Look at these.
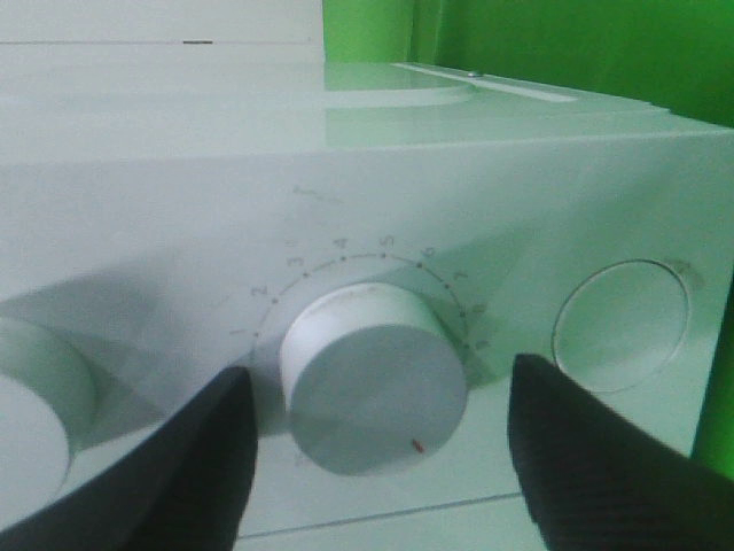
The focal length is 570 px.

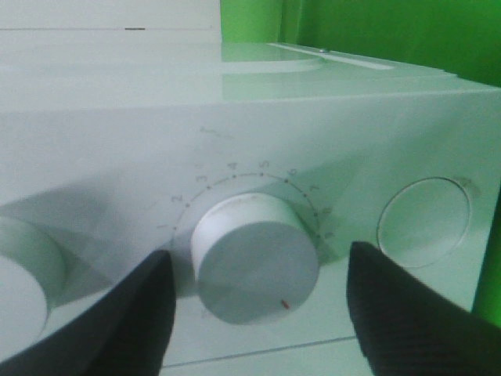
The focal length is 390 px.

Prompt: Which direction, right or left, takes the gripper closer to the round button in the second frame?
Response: right

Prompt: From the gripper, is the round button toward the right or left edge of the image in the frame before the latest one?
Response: right

